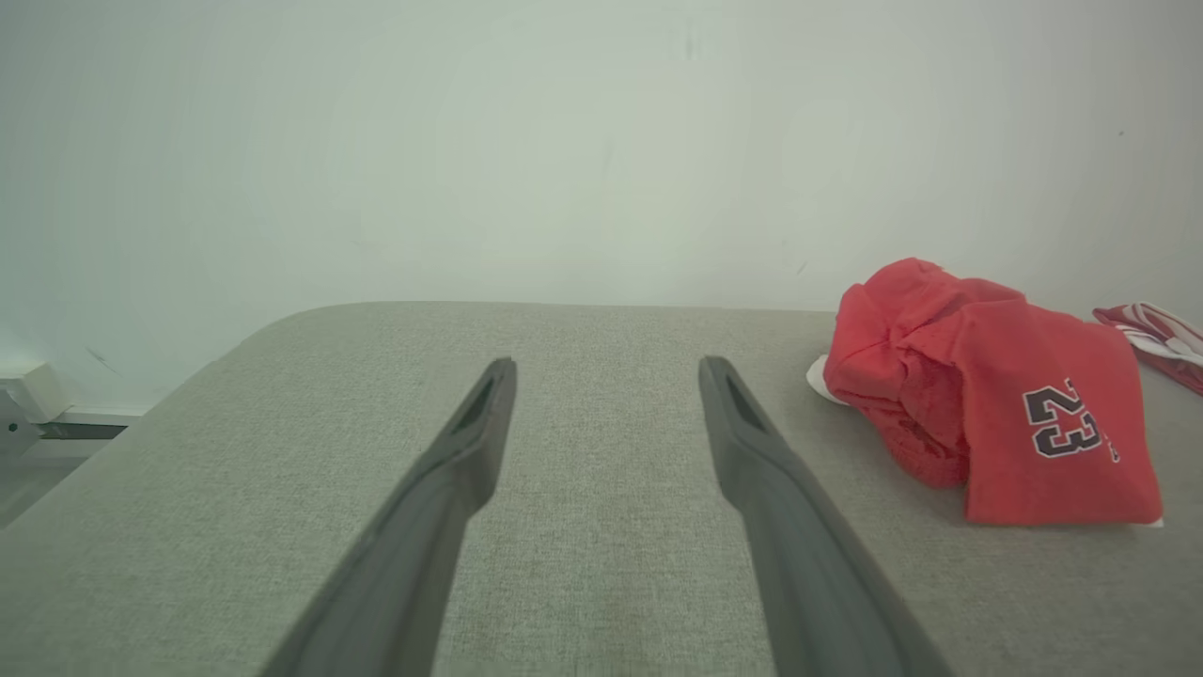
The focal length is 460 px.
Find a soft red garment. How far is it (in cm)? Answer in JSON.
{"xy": [992, 384], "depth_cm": 21.1}
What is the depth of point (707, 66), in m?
0.50
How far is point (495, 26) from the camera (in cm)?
48.4
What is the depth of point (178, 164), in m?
0.54
